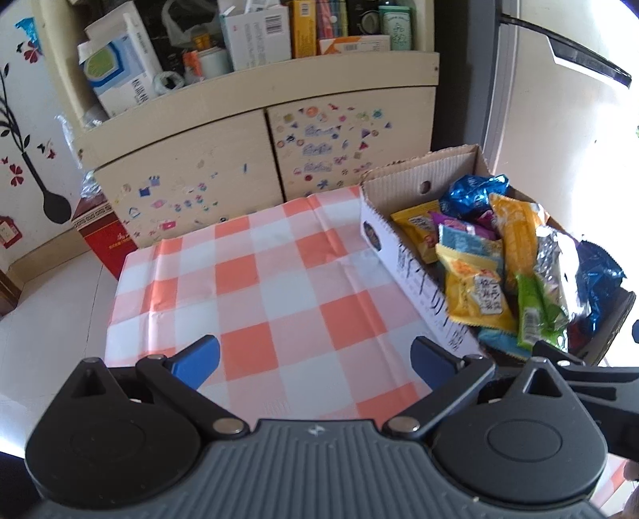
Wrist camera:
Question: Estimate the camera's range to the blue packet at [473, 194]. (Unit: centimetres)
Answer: The blue packet at [473, 194] sits about 29.8 centimetres away.

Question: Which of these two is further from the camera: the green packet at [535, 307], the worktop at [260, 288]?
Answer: My answer is the worktop.

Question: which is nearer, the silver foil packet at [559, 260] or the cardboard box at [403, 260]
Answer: The silver foil packet is the nearer one.

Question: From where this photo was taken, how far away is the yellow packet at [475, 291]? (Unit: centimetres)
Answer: 21.2 centimetres or so.

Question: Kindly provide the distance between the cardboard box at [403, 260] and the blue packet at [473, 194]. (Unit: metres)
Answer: It's about 0.124 metres.

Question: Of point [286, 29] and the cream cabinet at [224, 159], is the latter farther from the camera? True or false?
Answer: true

